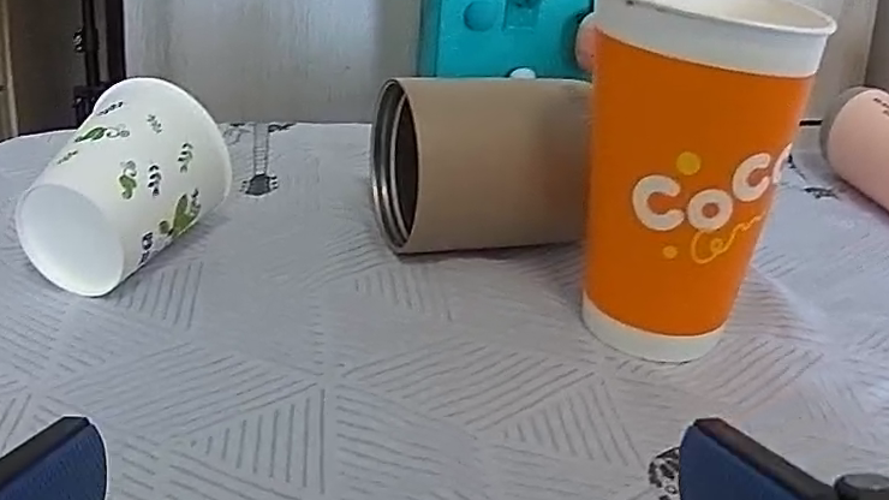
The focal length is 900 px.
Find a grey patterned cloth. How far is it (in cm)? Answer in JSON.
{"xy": [368, 459], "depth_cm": 26.4}
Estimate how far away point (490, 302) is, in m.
0.36
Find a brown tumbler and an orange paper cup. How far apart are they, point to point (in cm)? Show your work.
Brown tumbler: pixel (475, 161), depth ≈ 35.7 cm
Orange paper cup: pixel (708, 69), depth ≈ 26.9 cm
Gap in the image plane ≈ 7.0 cm
Depth gap = 35.7 − 26.9 = 8.8 cm
Straight-line distance = √(gap in the image plane² + depth gap²) = √(7.0² + 8.8²) = 11.2 cm
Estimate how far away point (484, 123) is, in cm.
36.1
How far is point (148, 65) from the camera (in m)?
0.99
